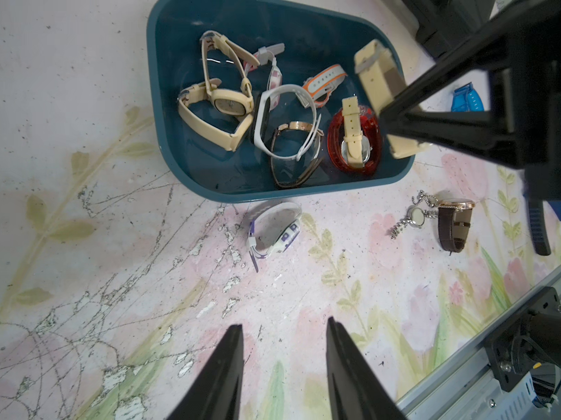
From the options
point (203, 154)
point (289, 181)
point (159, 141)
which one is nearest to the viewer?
point (159, 141)

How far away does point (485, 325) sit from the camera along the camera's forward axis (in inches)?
13.43

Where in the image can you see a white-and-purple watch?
[274, 232]

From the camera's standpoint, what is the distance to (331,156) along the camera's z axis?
10.88 inches

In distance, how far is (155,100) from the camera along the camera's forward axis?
0.528 ft

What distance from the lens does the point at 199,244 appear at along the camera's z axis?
223 millimetres

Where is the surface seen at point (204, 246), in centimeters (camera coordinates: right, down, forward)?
(-7.1, 3.2, 22.4)

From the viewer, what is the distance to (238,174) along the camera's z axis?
9.44 inches

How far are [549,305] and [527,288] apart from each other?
0.139 feet

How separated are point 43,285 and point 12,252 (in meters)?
0.031

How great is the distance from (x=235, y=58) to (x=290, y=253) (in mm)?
185

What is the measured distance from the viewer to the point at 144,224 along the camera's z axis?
8.25 inches

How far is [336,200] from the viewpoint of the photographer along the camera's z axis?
28.0cm

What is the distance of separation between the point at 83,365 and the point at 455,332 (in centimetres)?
41.5

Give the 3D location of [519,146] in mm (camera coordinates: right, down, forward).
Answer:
(108, -27, 103)

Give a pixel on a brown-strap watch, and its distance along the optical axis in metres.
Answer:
[454, 225], 0.337 metres

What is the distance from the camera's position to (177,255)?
0.215 meters

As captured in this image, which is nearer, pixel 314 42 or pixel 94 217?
pixel 94 217

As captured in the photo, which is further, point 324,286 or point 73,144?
point 324,286
